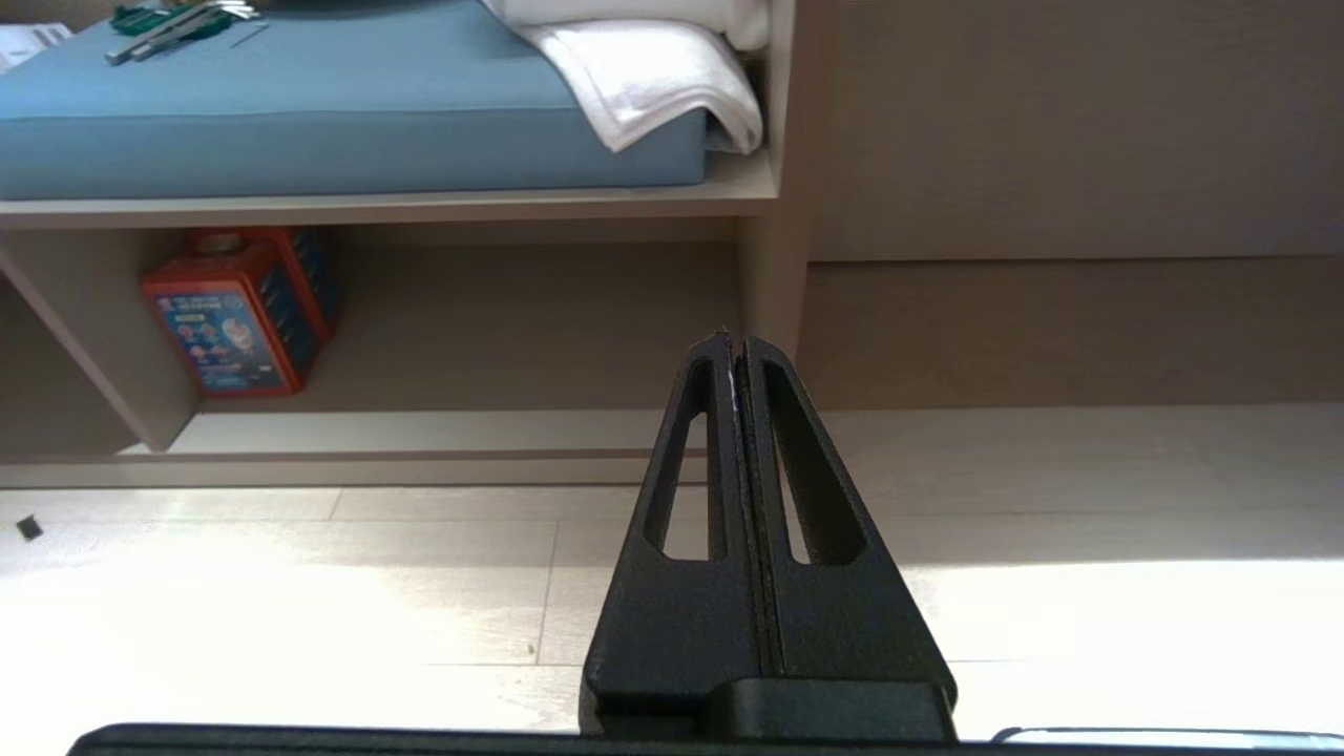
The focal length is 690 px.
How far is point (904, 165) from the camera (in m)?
1.14
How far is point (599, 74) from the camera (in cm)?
61.7
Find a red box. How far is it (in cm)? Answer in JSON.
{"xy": [222, 295], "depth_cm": 86.9}
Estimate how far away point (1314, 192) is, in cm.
117.2
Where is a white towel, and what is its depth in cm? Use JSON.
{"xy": [646, 69], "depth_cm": 61.9}
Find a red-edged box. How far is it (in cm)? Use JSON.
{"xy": [296, 243], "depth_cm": 97.5}
